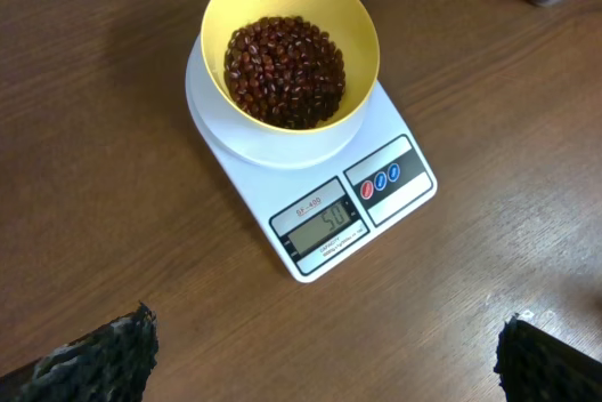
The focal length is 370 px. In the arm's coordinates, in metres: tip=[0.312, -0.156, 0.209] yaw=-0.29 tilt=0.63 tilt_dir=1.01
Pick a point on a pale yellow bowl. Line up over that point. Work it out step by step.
Pale yellow bowl: at (360, 46)
Where the gripper would land: (281, 284)
Gap right in the picture ≈ 0.049 m
Gap up in the picture ≈ 0.178 m
Picture right, in the arm's axes = (cos(yaw), sin(yaw)) = (cos(-0.29), sin(-0.29)) = (0.958, -0.286)
Picture up, in the arm's axes = (-sin(yaw), cos(yaw)) = (0.286, 0.958)
Move = gap right × picture right + gap up × picture up = 0.049 × (0.958, -0.286) + 0.178 × (0.286, 0.958) = (0.098, 0.157) m
New position = tip + move = (0.312, -0.156) + (0.098, 0.157) = (0.410, 0.001) m
Length of the move = √(0.098² + 0.157²) = 0.185 m
Lined up to begin with (within 0.02 m)? 0.185 ≥ 0.02, so no
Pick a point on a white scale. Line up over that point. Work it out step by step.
White scale: at (407, 187)
Where the gripper would land: (281, 284)
Gap right in the picture ≈ 0.106 m
Gap up in the picture ≈ 0.084 m
Picture right, in the arm's axes = (cos(yaw), sin(yaw)) = (cos(-0.29), sin(-0.29)) = (0.958, -0.286)
Picture up, in the arm's axes = (-sin(yaw), cos(yaw)) = (0.286, 0.958)
Move = gap right × picture right + gap up × picture up = 0.106 × (0.958, -0.286) + 0.084 × (0.286, 0.958) = (0.126, 0.050) m
New position = tip + move = (0.312, -0.156) + (0.126, 0.050) = (0.438, -0.106) m
Length of the move = √(0.126² + 0.050²) = 0.136 m
Lined up to begin with (within 0.02 m)? 0.136 ≥ 0.02, so no
